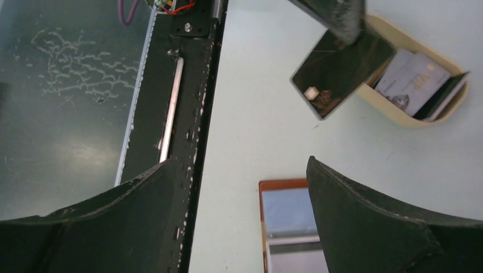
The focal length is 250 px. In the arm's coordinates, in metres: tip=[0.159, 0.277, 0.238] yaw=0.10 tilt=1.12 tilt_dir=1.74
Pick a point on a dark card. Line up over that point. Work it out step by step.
Dark card: at (339, 65)
Spot straight below the gripper: (260, 180)
Offset right in the image ≈ 0.077 m
Offset up in the image ≈ 0.088 m
Image right, in the arm's axes = (cos(yaw), sin(yaw)) = (cos(0.10), sin(0.10)) = (0.995, 0.100)
Image up, in the arm's axes = (-sin(yaw), cos(yaw)) = (-0.100, 0.995)
Move = offset right * image right + offset up * image up = 0.077 * (0.995, 0.100) + 0.088 * (-0.100, 0.995) = (0.068, 0.095) m
Goal = tip + move = (0.159, 0.277) + (0.068, 0.095) = (0.227, 0.372) m
Distance to move = sqrt(0.068^2 + 0.095^2) = 0.117 m
Lined up before moving (within 0.02 m)? 0.117 >= 0.02, so no
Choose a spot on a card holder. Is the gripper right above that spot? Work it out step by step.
Card holder: at (401, 41)
Spot straight below the gripper: (260, 180)
Offset right in the image ≈ 0.213 m
Offset up in the image ≈ 0.201 m
Image right, in the arm's axes = (cos(yaw), sin(yaw)) = (cos(0.10), sin(0.10)) = (0.995, 0.100)
Image up, in the arm's axes = (-sin(yaw), cos(yaw)) = (-0.100, 0.995)
Move = offset right * image right + offset up * image up = 0.213 * (0.995, 0.100) + 0.201 * (-0.100, 0.995) = (0.192, 0.221) m
Goal = tip + move = (0.159, 0.277) + (0.192, 0.221) = (0.351, 0.498) m
Distance to move = sqrt(0.192^2 + 0.221^2) = 0.293 m
Lined up (within 0.02 m)? 0.293 >= 0.02, so no
